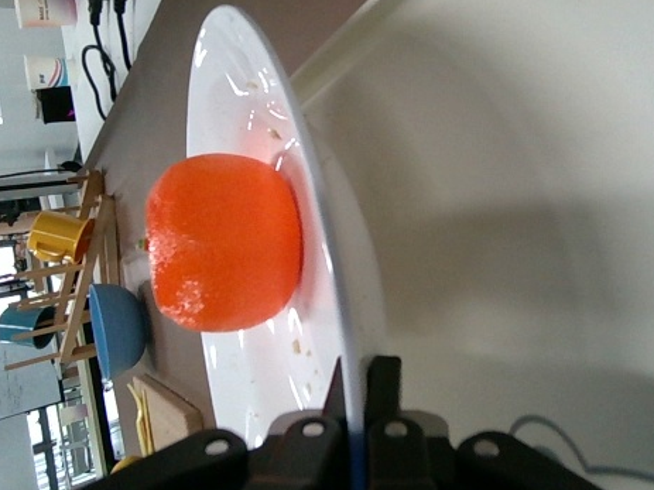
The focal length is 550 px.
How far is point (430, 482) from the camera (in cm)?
9.5
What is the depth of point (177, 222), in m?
0.186
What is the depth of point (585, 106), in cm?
14.3
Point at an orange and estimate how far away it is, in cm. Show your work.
Position in the image: (223, 220)
Edges: (224, 154), (224, 331)
Span in the image = 331 - 154 = 177 px
Real span ≈ 6.4 cm
Distance from the camera = focal length × real span / span in the image = 550 × 6.4 / 177 = 19.9 cm
